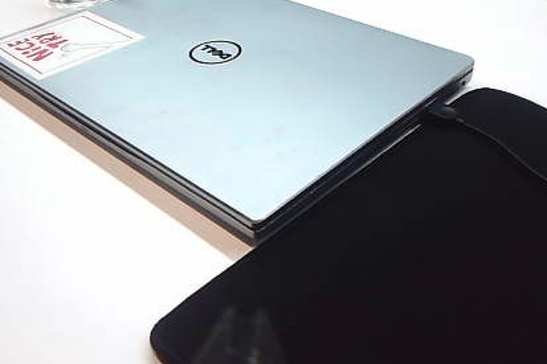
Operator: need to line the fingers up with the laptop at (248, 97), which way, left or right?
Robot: left
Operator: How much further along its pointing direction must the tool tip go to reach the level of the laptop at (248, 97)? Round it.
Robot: roughly 11 in
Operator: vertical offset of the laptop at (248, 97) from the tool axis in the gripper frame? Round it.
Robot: 5 in down
